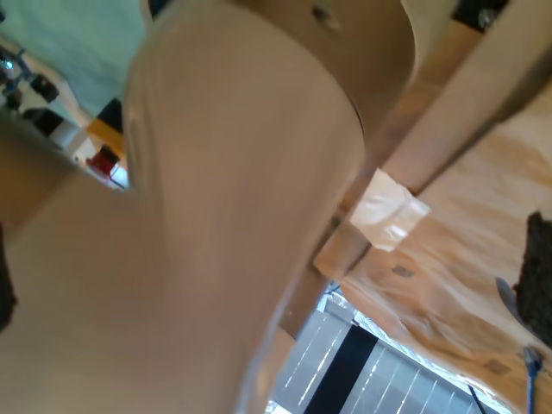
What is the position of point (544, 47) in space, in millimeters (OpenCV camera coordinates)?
(127, -76, 249)

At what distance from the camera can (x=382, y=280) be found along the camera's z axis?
0.56 meters

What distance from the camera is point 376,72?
0.18 meters

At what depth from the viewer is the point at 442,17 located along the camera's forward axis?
0.21 meters

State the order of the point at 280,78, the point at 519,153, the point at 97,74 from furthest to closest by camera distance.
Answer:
the point at 97,74 > the point at 519,153 > the point at 280,78

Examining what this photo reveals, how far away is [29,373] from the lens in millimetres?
128

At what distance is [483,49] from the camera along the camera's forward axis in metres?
0.26

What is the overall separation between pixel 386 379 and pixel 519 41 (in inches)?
105.13

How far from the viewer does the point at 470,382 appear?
0.62 m

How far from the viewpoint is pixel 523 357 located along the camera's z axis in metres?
0.53

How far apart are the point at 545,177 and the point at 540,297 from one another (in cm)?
19.5

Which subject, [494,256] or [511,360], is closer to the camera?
[494,256]

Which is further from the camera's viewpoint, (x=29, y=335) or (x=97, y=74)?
(x=97, y=74)

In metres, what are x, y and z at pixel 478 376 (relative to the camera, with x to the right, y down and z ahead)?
(0.232, 0.189, 0.603)

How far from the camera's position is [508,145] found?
290mm

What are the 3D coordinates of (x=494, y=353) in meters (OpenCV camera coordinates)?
(0.232, 0.150, 0.558)

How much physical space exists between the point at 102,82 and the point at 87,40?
87mm

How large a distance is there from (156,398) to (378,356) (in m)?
2.80

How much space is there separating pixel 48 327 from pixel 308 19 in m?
0.13

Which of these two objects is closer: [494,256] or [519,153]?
[519,153]

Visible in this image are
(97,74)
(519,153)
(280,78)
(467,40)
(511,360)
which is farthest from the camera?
(97,74)

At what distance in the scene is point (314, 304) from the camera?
18.2 cm

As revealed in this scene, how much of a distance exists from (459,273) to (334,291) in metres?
0.32
